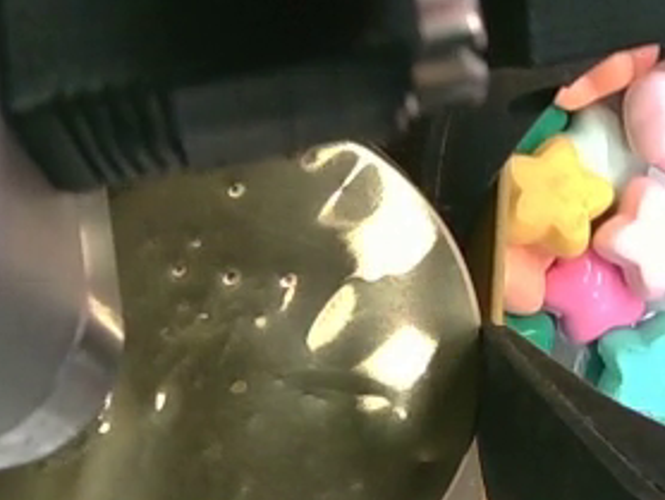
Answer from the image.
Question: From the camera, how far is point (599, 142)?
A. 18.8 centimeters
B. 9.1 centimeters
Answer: A. 18.8 centimeters

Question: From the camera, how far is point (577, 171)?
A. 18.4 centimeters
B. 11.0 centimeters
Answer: A. 18.4 centimeters

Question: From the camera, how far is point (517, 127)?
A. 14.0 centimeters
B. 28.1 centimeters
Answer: A. 14.0 centimeters

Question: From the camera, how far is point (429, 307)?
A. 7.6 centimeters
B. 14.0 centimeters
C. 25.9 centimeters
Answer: B. 14.0 centimeters

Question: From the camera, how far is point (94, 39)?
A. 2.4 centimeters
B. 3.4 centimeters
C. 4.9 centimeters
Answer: B. 3.4 centimeters

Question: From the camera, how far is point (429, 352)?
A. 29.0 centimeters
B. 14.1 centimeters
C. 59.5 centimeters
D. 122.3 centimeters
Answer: B. 14.1 centimeters

